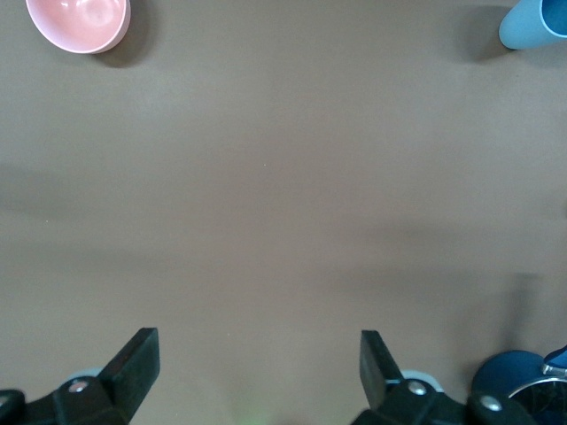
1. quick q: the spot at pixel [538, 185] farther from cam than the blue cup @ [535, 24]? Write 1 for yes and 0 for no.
1
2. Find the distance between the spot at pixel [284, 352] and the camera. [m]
About 0.631 m.
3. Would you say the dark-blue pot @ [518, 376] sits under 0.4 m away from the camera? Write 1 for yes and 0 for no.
0
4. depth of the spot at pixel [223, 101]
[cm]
Its depth is about 53.6 cm.
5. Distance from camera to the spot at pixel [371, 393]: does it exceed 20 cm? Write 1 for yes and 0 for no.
0
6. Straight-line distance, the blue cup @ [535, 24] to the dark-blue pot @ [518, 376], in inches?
About 20.9 in apart.
